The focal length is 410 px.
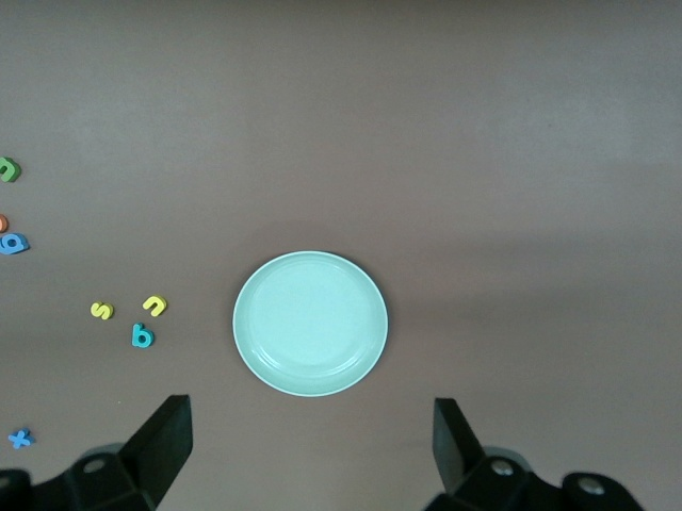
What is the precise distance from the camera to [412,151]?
51.1cm

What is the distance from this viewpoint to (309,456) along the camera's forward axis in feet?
1.952

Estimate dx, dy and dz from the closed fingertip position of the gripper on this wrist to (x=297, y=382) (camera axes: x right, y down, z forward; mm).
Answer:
(-51, 110, 392)

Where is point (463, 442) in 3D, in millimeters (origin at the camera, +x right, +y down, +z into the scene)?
(34, 53, 117)

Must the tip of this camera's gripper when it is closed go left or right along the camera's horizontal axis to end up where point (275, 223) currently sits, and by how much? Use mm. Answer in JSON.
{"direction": "left", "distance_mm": 76}

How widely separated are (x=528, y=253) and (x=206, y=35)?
482 mm

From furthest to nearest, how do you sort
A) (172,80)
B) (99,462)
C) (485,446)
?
(485,446)
(172,80)
(99,462)

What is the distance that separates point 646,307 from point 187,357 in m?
0.631

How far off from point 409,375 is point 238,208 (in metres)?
0.323

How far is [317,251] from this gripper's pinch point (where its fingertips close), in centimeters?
35.3

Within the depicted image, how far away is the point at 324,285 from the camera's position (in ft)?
1.773

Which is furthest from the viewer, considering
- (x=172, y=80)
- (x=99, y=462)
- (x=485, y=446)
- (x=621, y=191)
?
(x=485, y=446)

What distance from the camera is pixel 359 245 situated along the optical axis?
534mm

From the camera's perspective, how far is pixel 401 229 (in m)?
0.530

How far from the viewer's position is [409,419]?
586 millimetres

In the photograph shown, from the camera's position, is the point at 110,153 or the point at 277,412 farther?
the point at 277,412

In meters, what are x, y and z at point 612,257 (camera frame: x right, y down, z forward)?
(0.357, 0.000, 0.543)

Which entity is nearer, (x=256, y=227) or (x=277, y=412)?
(x=256, y=227)

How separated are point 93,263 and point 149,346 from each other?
13.2 cm

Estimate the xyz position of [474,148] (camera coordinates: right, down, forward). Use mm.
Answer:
(163, -135, 512)

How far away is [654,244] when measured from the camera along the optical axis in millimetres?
541

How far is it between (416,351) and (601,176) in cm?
33.0

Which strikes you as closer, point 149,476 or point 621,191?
point 149,476

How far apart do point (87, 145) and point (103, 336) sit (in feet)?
0.823

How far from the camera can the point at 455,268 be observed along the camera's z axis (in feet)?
1.779

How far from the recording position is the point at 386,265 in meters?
0.540

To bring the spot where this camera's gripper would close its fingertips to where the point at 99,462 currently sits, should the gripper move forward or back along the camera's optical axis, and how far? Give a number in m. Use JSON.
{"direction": "back", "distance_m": 0.057}
